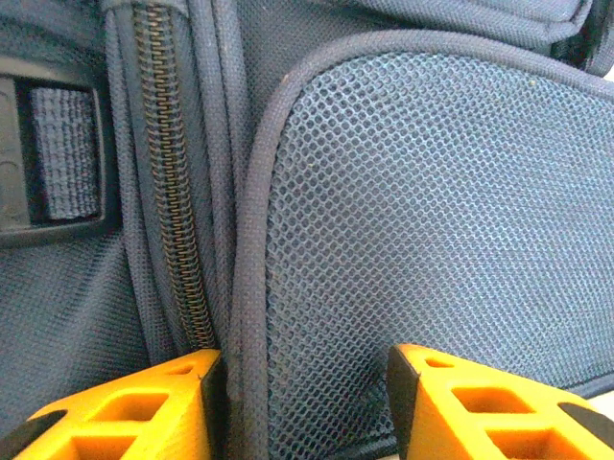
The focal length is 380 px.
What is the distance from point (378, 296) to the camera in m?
0.095

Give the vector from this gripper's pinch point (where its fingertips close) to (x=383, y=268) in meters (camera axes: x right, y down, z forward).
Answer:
(0.018, -0.025, 0.001)

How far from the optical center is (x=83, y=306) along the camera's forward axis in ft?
0.309

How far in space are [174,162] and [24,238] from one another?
0.037 m

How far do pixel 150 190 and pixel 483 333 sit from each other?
100 mm

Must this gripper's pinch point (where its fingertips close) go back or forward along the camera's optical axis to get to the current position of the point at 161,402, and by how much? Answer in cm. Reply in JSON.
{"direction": "back", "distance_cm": 2.3}

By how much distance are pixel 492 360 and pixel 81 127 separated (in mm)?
128

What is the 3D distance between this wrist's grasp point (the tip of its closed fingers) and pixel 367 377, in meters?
0.016

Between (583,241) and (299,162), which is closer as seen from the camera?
(299,162)

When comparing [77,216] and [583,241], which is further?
[583,241]

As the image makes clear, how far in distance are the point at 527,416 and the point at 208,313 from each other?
2.76 inches

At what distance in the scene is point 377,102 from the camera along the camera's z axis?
0.086 metres

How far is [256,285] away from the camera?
8.1cm

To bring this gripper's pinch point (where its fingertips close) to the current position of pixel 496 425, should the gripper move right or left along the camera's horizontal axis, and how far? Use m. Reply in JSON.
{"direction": "right", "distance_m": 0.028}

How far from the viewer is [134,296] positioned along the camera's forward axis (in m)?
0.098

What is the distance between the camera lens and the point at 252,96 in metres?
0.095

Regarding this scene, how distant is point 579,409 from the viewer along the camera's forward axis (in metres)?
0.061

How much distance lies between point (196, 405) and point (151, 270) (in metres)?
0.038

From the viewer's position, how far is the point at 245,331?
3.18 inches

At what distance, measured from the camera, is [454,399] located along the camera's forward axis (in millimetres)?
65

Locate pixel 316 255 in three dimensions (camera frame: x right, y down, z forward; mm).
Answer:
(3, 6, 87)

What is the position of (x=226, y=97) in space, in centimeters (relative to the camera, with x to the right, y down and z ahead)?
(-1.7, -3.0, 8.5)

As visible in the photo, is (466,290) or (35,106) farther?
(466,290)

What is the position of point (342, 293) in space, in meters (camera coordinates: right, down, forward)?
(0.010, 0.016, 0.092)

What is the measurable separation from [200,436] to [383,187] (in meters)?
0.067
